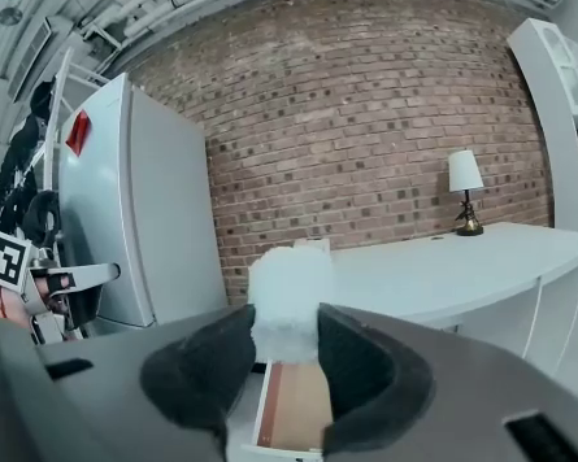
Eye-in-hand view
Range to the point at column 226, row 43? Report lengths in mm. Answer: about 902 millimeters
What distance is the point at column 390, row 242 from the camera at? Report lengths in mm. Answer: about 917 millimeters
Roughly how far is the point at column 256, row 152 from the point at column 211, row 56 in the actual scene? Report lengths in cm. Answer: about 78.2 centimeters
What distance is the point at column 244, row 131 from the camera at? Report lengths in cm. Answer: about 96.8 centimeters
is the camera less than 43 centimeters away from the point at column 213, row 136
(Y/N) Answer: N
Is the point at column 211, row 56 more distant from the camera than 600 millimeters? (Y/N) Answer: Y
